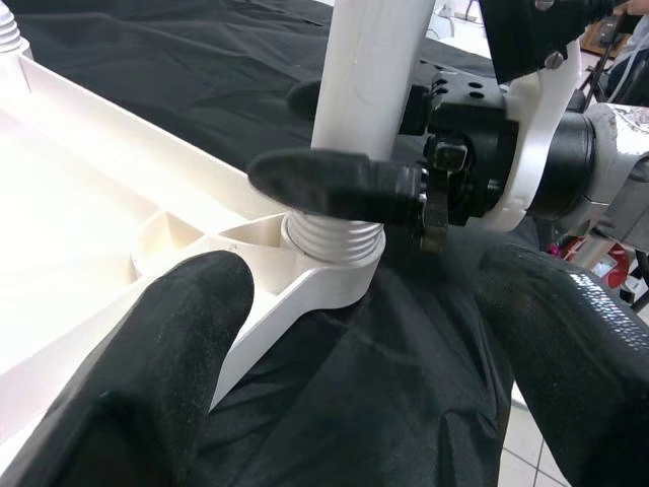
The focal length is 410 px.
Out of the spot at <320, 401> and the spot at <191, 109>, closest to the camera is the spot at <320, 401>.
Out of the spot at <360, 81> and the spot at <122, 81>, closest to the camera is the spot at <360, 81>.
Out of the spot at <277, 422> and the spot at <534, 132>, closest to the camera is the spot at <534, 132>.
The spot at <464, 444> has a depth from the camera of 0.18 m.
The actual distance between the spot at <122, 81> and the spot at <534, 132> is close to 0.34 m.
